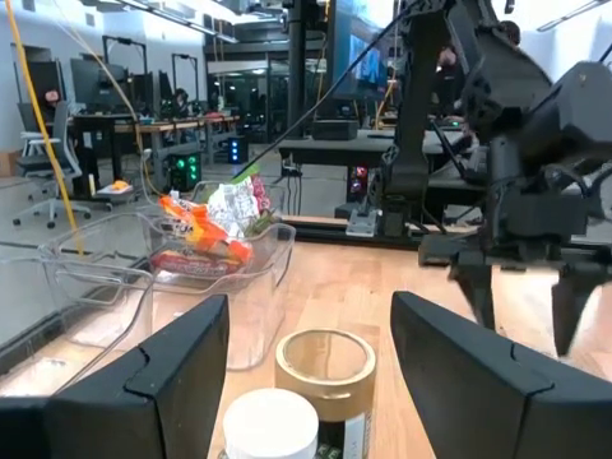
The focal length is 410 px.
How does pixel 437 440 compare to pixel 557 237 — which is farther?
pixel 557 237

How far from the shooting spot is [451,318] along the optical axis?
89 mm

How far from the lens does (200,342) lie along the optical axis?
3.02 inches

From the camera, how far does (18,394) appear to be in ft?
1.14

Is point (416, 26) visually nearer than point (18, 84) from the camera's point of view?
Yes

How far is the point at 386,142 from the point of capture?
1167 millimetres

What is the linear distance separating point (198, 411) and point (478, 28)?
52.0 cm

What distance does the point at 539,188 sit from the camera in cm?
37.9

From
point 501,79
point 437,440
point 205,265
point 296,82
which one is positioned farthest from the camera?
point 296,82

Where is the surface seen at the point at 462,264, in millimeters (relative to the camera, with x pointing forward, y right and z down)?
(389, 141, 32)

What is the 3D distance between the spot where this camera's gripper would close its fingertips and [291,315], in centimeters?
40.7

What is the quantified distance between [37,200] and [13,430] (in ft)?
16.95

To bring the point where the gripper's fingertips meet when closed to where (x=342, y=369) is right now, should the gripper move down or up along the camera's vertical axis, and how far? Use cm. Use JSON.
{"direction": "down", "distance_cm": 6.3}

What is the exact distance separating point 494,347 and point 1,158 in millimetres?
6633

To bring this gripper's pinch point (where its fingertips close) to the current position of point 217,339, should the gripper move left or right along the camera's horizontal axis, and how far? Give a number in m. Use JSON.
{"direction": "left", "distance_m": 0.019}

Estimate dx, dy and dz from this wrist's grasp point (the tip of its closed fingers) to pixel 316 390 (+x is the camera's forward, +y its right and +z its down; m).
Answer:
(0.103, 0.005, 0.063)

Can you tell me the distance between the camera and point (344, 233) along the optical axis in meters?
0.77

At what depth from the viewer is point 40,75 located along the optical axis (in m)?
4.58

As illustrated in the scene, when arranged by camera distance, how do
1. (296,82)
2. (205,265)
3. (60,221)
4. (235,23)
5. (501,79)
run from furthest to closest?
1. (235,23)
2. (60,221)
3. (296,82)
4. (205,265)
5. (501,79)

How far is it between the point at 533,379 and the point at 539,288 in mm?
618

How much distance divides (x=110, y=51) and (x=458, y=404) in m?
5.52

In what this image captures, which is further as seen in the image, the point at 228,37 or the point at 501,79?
the point at 228,37

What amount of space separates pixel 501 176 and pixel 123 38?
519.8 cm

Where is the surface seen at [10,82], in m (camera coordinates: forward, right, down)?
(5.343, -4.089, -2.044)

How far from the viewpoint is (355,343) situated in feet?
0.82

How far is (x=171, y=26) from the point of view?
15.957 feet

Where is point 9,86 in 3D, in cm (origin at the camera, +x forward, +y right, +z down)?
(533.0, -409.8, -198.7)
